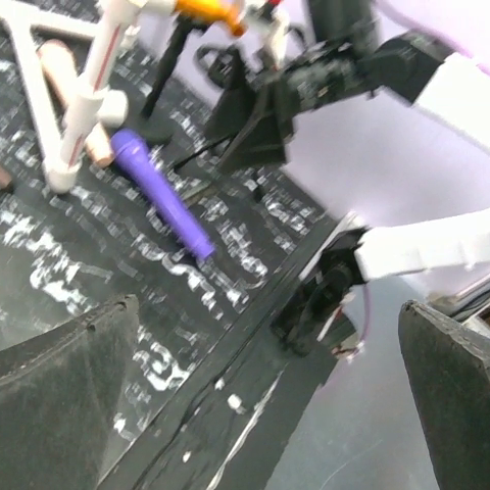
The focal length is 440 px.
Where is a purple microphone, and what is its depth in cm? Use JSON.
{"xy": [129, 145], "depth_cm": 65.3}
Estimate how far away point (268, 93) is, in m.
0.443
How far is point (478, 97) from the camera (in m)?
0.453
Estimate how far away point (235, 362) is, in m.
0.586
